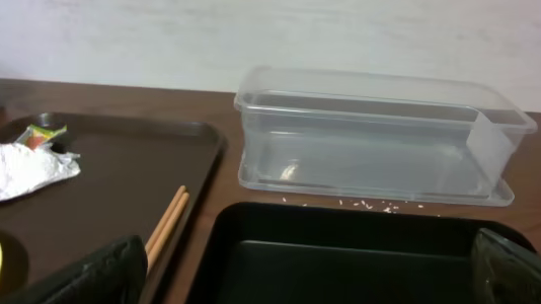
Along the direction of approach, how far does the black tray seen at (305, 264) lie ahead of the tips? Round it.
15 cm
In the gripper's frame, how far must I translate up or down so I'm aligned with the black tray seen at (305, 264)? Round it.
15 cm down
